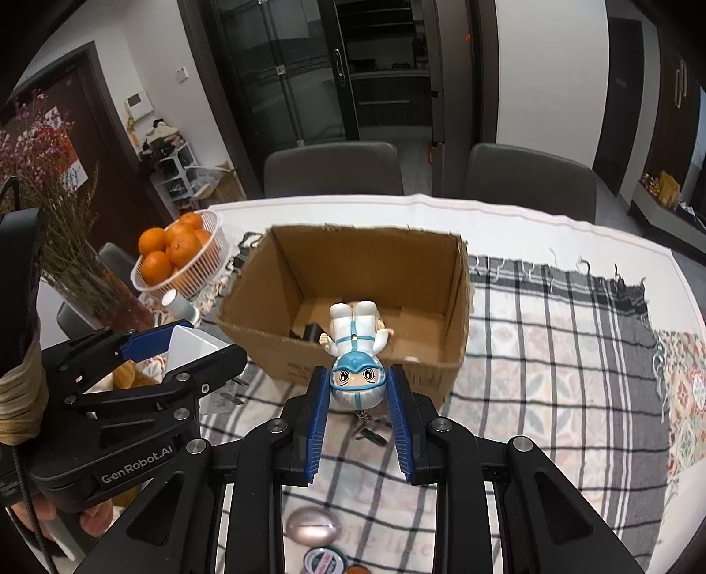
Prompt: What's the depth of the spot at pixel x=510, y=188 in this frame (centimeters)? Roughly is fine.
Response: That's 53 centimeters.

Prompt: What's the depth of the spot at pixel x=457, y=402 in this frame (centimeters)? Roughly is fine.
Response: That's 30 centimeters.

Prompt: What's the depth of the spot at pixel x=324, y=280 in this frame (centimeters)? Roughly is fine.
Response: That's 38 centimeters.

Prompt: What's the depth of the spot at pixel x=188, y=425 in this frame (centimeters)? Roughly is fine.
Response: That's 8 centimeters.

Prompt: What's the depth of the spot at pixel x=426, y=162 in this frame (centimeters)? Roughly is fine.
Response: That's 214 centimeters.

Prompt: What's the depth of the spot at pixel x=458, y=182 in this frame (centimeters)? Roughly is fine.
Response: That's 151 centimeters.

